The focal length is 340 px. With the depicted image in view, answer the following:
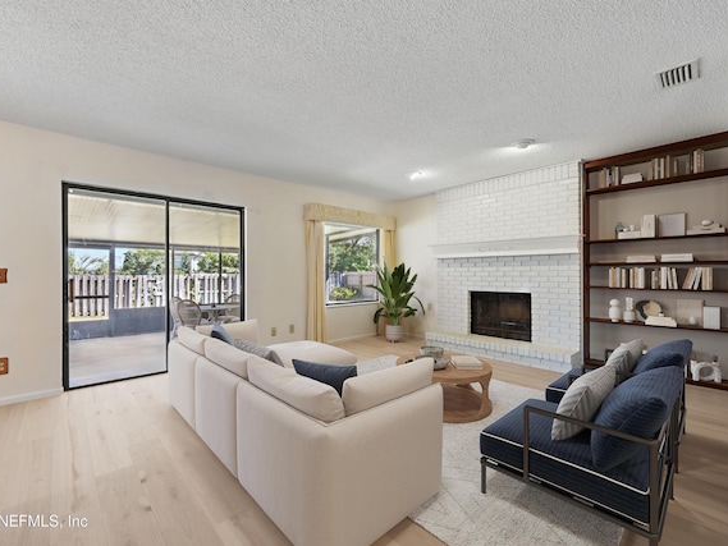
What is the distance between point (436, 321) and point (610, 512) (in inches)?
179

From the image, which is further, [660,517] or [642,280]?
[642,280]

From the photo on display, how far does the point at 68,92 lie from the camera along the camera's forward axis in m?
2.57

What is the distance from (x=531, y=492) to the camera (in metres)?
1.89

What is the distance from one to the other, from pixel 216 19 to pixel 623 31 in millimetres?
2324

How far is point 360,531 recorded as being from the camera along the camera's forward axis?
4.74 feet

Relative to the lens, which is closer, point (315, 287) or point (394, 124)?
point (394, 124)

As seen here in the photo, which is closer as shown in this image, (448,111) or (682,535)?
(682,535)

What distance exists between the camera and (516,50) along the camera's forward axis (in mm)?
2170

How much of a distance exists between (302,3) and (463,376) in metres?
2.73

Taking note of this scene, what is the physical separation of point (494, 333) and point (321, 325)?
272 centimetres

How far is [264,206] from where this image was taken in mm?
4924

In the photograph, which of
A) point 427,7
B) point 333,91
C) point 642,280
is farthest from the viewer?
point 642,280

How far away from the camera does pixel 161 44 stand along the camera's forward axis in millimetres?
2041

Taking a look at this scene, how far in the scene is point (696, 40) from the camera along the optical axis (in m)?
2.09

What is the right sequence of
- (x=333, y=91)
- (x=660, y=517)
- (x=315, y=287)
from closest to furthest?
1. (x=660, y=517)
2. (x=333, y=91)
3. (x=315, y=287)

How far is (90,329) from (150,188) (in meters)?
1.87

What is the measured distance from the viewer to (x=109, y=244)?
3869 millimetres

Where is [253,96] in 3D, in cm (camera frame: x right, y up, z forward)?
(-87, 140, 267)

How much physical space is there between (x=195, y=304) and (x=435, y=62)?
3830 mm

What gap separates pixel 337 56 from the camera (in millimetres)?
2205

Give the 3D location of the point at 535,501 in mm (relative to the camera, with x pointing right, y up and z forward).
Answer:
(901, -1209, 1820)

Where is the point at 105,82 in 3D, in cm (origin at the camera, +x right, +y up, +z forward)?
(-189, 139, 244)
